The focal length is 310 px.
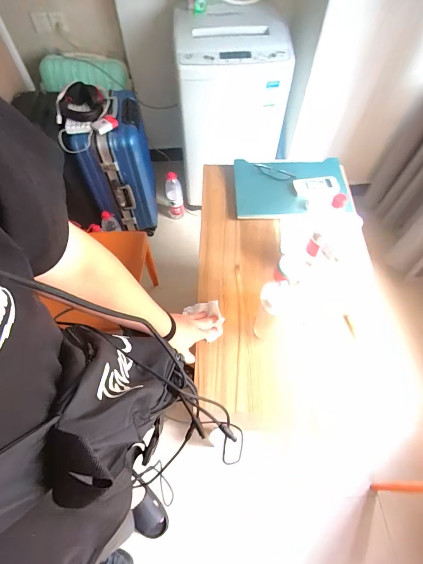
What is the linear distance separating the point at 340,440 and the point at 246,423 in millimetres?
428

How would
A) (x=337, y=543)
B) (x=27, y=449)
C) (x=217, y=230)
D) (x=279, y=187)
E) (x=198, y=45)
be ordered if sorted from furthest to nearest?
(x=198, y=45), (x=337, y=543), (x=279, y=187), (x=217, y=230), (x=27, y=449)

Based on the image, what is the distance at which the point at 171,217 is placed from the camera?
6.505 feet

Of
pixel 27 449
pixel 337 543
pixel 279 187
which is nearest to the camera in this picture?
pixel 27 449

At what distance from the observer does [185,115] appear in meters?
1.742

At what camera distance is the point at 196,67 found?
50.40 inches

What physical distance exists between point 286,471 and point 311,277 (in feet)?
3.078

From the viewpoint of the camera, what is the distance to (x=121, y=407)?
0.291m

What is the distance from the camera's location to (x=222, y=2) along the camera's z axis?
4.877ft

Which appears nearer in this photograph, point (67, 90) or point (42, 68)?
point (67, 90)

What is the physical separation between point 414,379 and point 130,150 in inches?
64.41

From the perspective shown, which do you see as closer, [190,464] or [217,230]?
[217,230]

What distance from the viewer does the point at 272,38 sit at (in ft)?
4.217

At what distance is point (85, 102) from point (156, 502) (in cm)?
168.3

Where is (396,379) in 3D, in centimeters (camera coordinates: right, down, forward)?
(80.0, 42.2, 132.2)

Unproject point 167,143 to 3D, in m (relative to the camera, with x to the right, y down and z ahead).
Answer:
(-0.286, -0.900, 1.987)

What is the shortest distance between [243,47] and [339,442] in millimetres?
1711

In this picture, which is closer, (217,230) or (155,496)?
(217,230)

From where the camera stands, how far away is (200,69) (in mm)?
1283

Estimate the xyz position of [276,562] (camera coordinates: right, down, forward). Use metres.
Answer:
(0.240, 1.042, 1.136)

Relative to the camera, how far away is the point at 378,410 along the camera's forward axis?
1.285 meters

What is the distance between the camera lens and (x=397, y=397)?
4.272ft

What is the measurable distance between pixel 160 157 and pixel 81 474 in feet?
7.224
